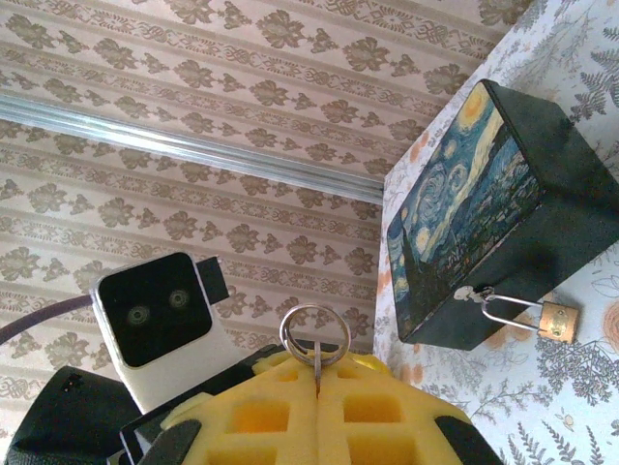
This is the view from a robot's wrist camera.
### What's the distance to point (60, 410) from the camera position, in millimetres? A rough figure will do. Digits only.
193

### Please verify whether the lens is less than 600 mm from point (449, 192). (Y/N)
Y

### the depth at point (274, 114), in millimetres? A rough figure will do. Digits only.
749

### I want to know how far point (554, 43) is from the camera. (in millimetres) A rough figure will do. Digits only.
403

### I need the actual distance from point (60, 410) to point (171, 212), not the on-screen one. (in millimetres) A rough figure will do. Digits only.
666

### Work out how far point (449, 192) is from point (519, 368). (in millimetres) A rough figure will do. Digits only.
184

